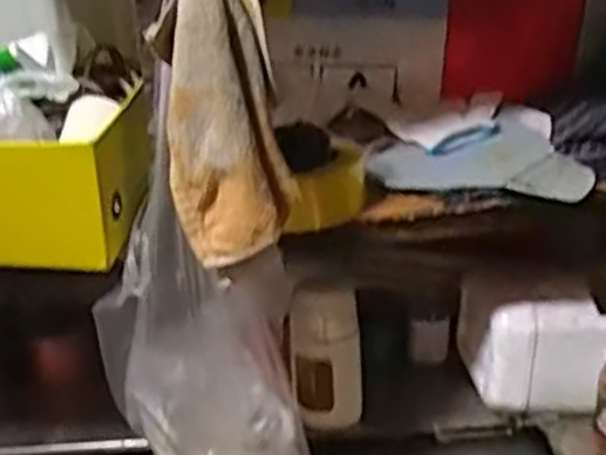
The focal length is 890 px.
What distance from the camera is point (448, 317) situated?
3.645 feet

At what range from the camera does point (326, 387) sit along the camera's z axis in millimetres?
955

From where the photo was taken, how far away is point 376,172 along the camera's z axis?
2.924ft

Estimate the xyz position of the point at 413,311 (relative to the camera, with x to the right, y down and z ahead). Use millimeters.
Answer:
(135, 103, 1103)

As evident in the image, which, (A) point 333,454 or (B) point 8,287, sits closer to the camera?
(A) point 333,454

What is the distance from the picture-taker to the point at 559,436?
95.6 centimetres

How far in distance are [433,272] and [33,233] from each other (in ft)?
1.57

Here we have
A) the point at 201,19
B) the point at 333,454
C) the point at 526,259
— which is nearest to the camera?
the point at 201,19

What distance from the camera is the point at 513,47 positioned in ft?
3.42

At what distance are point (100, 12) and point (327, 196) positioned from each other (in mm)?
406

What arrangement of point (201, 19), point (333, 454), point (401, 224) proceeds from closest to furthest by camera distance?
point (201, 19) < point (401, 224) < point (333, 454)

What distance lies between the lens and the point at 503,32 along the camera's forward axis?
1039 millimetres

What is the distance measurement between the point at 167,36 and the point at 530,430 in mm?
578

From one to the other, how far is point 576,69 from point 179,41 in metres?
0.56

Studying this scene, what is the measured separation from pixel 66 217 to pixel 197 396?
35.3 centimetres

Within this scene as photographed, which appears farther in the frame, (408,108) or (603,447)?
(408,108)

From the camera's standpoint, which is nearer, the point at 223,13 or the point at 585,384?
the point at 223,13

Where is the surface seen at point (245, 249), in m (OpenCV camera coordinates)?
(-0.045, 0.017, 0.704)

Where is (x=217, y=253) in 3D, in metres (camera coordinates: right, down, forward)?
(-0.068, 0.021, 0.708)

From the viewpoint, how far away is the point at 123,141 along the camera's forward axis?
2.560 ft

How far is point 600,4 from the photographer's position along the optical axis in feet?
3.41

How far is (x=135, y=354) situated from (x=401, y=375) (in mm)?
411

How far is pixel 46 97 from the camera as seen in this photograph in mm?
888
